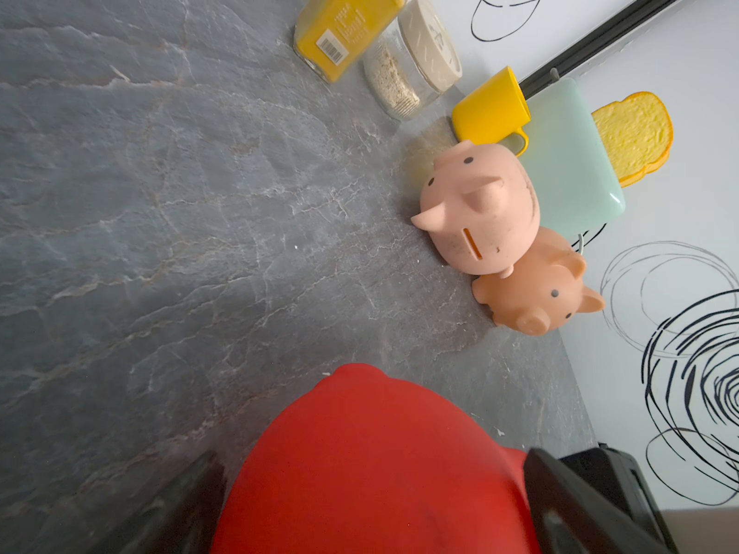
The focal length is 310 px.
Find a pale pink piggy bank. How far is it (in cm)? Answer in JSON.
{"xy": [480, 208], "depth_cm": 25.3}
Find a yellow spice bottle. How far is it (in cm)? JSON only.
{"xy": [338, 26], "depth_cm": 22.5}
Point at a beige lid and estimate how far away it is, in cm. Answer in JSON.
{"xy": [425, 35], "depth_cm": 27.4}
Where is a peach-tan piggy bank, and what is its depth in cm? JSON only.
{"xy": [542, 295], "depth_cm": 30.8}
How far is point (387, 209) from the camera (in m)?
0.278
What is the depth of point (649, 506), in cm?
14.6
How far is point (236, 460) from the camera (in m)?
0.129
